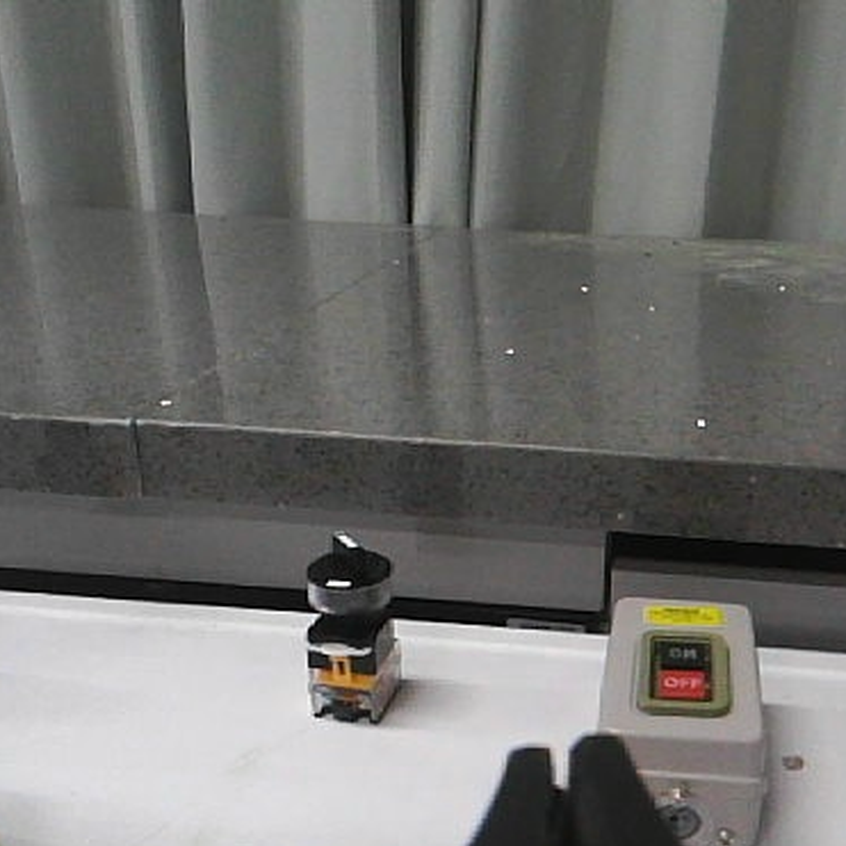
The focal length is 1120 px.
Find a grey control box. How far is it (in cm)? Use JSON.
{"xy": [682, 678], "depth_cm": 40.4}
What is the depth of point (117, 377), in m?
0.584
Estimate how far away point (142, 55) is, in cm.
106.4
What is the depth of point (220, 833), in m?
0.403
